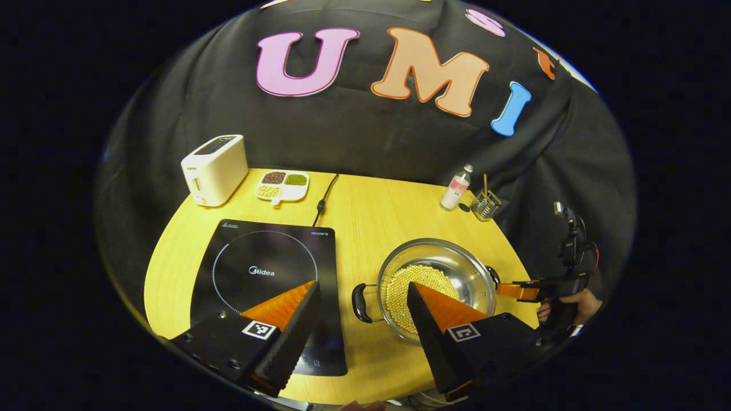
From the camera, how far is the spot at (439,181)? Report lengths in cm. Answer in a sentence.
The camera is separated from the spot at (439,181) by 68.9 cm.
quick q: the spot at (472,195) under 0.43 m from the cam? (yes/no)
no
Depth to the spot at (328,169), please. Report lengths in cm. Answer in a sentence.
Relative to the camera, the spot at (328,169) sits at a depth of 61.5 cm.
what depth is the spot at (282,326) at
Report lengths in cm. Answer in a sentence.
The spot at (282,326) lies at roughly 7.4 cm from the camera.
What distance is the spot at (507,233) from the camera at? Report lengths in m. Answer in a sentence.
In camera coordinates, the spot at (507,233) has a depth of 0.823 m.
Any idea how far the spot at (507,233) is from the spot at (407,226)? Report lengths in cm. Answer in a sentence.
The distance from the spot at (507,233) to the spot at (407,226) is 78.5 cm.
